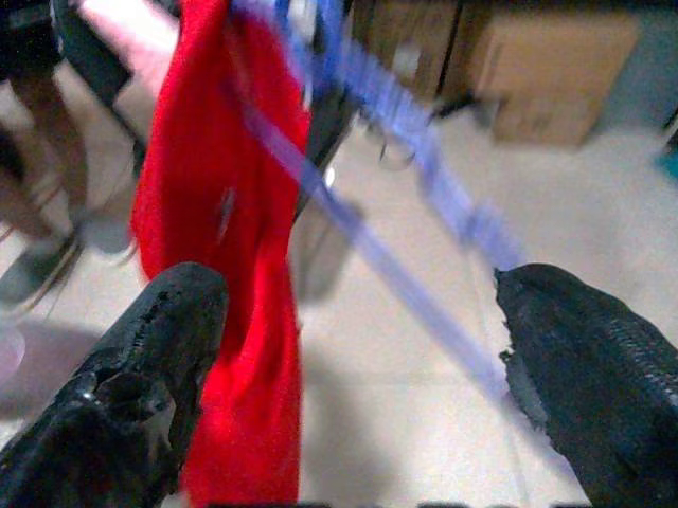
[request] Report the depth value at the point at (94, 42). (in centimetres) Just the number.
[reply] 73.6
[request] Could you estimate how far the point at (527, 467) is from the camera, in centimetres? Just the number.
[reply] 85.6
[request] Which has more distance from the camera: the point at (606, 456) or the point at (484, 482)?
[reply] point at (484, 482)
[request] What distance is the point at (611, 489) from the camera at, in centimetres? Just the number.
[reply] 6.7
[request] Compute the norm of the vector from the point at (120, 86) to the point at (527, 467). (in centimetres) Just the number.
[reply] 106.6
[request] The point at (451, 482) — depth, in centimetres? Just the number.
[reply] 83.6
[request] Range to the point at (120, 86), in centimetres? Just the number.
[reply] 75.4
